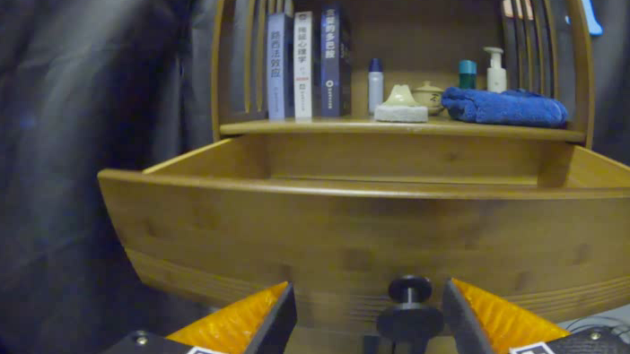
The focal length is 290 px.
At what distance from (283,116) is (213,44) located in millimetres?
225

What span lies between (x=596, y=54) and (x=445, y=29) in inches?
21.18

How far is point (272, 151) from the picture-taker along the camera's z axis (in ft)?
1.688

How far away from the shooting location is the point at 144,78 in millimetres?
615

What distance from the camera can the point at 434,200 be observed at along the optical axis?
0.427ft

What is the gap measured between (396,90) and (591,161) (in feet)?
0.956

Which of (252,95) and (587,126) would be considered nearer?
(587,126)

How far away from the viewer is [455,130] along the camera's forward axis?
33.6cm

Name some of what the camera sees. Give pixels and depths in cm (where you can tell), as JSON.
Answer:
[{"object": "drawer", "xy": [399, 237]}, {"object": "dark knob", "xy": [409, 310]}, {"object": "folded blue towel", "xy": [505, 107], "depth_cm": 34.0}]

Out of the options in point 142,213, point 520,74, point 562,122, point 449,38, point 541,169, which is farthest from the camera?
point 449,38

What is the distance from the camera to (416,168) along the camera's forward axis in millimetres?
464

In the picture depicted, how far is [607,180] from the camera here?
198 millimetres

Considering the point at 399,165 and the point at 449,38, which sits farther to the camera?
the point at 449,38

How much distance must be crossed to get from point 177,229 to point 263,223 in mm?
76

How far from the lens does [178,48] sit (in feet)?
2.312

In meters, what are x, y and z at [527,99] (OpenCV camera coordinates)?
(0.308, -0.135, 0.338)

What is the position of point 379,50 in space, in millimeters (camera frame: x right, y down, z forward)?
(140, -345, 625)

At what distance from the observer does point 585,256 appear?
0.380ft
